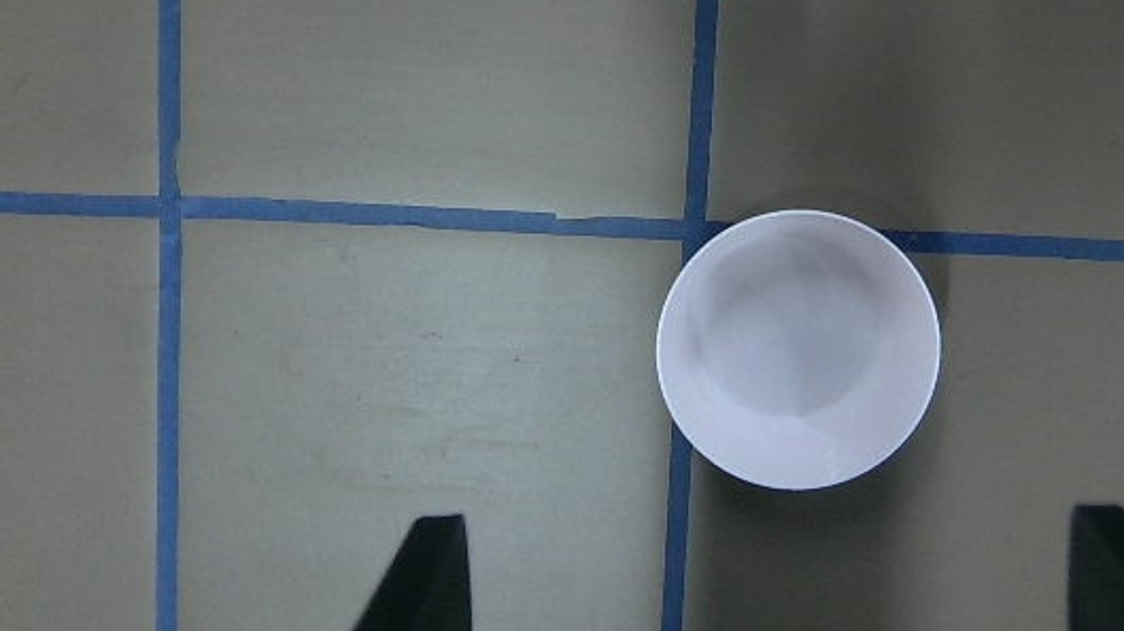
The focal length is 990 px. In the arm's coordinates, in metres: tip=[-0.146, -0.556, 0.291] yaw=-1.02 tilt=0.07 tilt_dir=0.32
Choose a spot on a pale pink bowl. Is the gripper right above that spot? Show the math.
Pale pink bowl: pixel (799, 351)
Going straight down, the gripper lands at: (708, 278)
Gap right in the image ≈ 0.042 m
Gap up in the image ≈ -0.036 m
Image right, in the arm's axes = (cos(yaw), sin(yaw)) = (cos(-1.02), sin(-1.02)) = (0.523, -0.852)
Image up, in the arm's axes = (-sin(yaw), cos(yaw)) = (0.852, 0.523)
Move = gap right · image right + gap up · image up = 0.042 · (0.523, -0.852) + (-0.036) · (0.852, 0.523) = (-0.009, -0.055) m
New position = tip + move = (-0.146, -0.556) + (-0.009, -0.055) = (-0.155, -0.611) m
Length of the move = √((-0.009)² + (-0.055)²) = 0.056 m
Lined up (within 0.02 m)? 0.056 ≥ 0.02, so no
